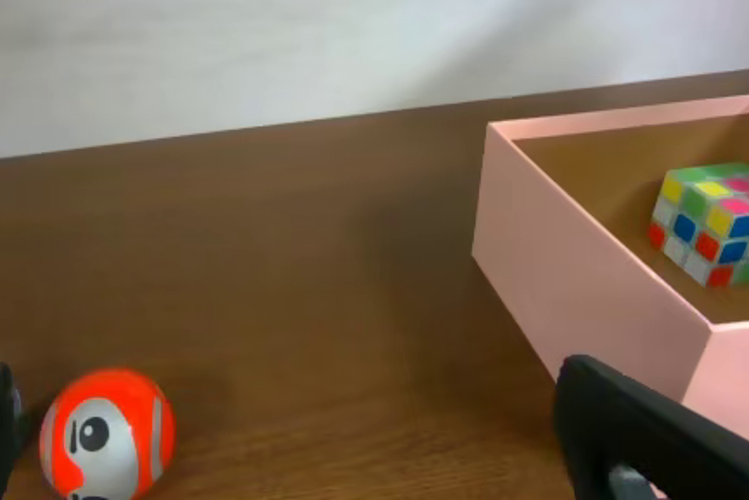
Should the end effector go left or right so it's aligned with the multicoloured puzzle cube? Tell me briefly. Should be right.
Tool tip moves 10cm along its heading. Still short of the multicoloured puzzle cube afterwards? (yes/no) yes
